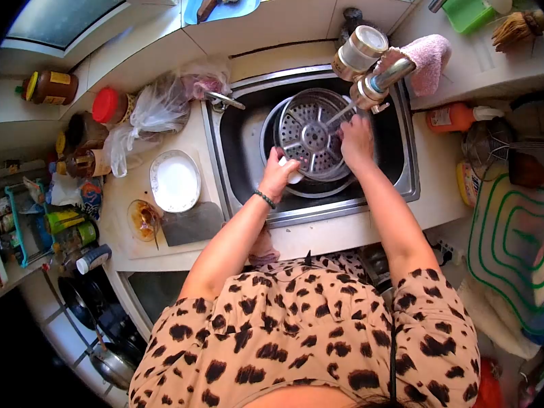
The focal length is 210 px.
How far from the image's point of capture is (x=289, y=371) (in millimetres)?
162

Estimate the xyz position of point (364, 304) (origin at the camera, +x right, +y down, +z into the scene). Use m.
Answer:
(0.110, 0.123, 0.215)

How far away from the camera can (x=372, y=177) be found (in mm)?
387

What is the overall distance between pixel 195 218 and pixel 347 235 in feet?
1.334

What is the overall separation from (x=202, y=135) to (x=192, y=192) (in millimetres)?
147

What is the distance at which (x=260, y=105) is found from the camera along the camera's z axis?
64.9 cm

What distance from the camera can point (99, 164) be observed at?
0.461 m

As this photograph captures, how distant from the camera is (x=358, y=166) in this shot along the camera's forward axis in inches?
16.35

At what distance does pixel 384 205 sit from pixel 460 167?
35.9 cm

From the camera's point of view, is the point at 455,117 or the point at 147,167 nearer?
the point at 455,117

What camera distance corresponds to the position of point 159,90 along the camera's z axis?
42.4 centimetres

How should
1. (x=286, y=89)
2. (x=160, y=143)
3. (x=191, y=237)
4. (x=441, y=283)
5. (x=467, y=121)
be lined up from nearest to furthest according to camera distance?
1. (x=441, y=283)
2. (x=467, y=121)
3. (x=160, y=143)
4. (x=191, y=237)
5. (x=286, y=89)

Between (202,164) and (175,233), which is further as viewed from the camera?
(175,233)

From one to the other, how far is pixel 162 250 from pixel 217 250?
337 mm

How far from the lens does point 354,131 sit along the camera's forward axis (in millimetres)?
430

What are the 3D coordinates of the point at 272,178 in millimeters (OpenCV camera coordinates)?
(0, -49, 402)

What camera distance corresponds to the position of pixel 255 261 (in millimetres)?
548

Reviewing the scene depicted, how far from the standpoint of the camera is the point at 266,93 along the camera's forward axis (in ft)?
2.088

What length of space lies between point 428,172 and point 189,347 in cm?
64.7

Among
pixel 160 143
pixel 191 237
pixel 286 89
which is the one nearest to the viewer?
pixel 160 143

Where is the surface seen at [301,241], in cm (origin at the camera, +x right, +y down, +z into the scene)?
(7.6, 9.8, 53.3)

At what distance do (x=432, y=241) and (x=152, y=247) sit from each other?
1.131 m
